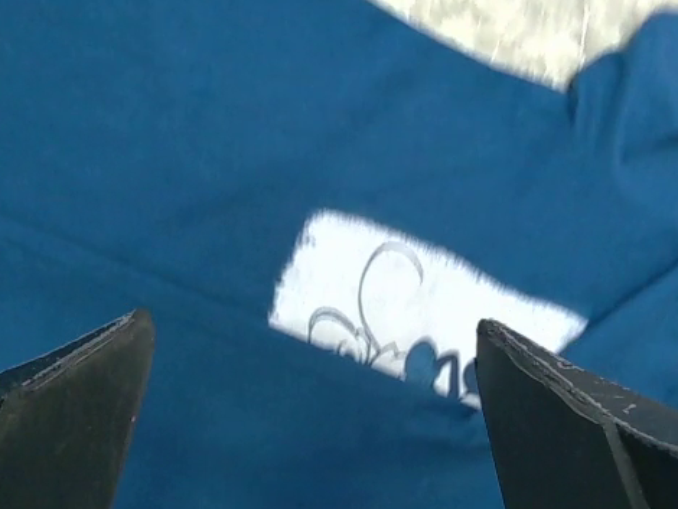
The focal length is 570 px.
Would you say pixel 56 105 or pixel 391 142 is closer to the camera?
pixel 56 105

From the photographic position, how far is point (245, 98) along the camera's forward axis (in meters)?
0.270

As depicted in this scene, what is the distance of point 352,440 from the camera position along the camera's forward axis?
258mm

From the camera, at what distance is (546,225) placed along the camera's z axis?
33.2cm

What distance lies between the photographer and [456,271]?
11.88 inches

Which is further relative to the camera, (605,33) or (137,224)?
(605,33)

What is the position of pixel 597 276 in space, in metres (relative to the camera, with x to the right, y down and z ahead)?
(0.157, 0.013, 0.341)

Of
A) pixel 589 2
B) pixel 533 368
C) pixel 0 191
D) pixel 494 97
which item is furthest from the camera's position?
pixel 589 2

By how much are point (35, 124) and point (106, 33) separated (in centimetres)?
5.3

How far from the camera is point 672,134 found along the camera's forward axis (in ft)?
1.207

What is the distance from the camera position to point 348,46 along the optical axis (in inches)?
11.79

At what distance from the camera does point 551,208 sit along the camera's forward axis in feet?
1.103

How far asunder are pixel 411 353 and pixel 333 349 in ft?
0.139

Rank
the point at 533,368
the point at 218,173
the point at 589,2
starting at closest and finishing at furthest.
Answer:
the point at 533,368 → the point at 218,173 → the point at 589,2

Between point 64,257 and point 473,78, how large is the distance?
0.787 feet

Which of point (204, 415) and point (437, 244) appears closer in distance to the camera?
point (204, 415)

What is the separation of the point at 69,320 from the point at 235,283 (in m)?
0.069

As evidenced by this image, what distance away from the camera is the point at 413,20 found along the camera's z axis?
0.323 metres

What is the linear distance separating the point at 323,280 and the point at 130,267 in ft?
0.286

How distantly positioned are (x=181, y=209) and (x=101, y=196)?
0.108ft

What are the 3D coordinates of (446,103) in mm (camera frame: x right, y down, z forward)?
(60, -85, 319)

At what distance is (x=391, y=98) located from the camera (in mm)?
305

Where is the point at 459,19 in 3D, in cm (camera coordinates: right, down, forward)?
(7.2, -14.0, 33.8)
